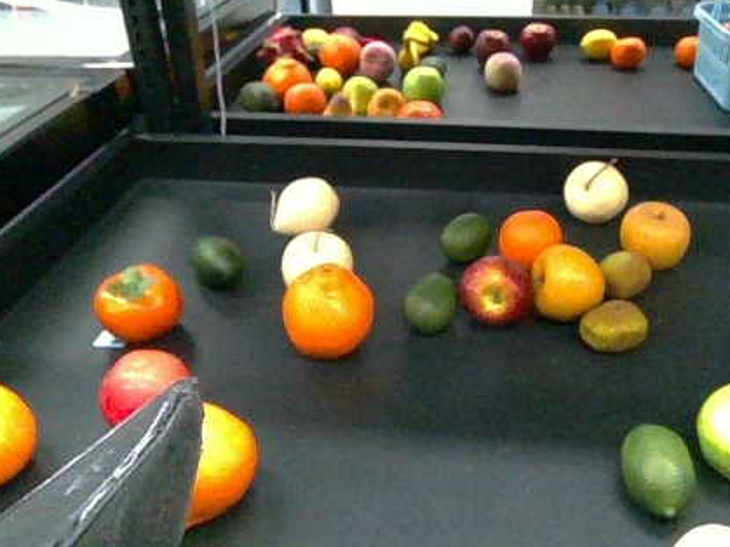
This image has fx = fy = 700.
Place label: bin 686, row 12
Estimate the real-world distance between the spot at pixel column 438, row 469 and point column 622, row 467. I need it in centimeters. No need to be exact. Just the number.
16
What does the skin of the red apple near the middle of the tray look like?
It is dark red with yellowish streaks and a paler patch.
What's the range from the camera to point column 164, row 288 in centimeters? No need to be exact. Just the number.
78
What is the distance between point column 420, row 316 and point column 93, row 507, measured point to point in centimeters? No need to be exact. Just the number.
69
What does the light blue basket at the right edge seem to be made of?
Probably plastic
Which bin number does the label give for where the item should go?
Bin 686
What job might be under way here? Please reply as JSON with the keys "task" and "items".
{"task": "picking or sorting", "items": "assorted fruit"}
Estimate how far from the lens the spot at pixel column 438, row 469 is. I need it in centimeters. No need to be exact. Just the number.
61
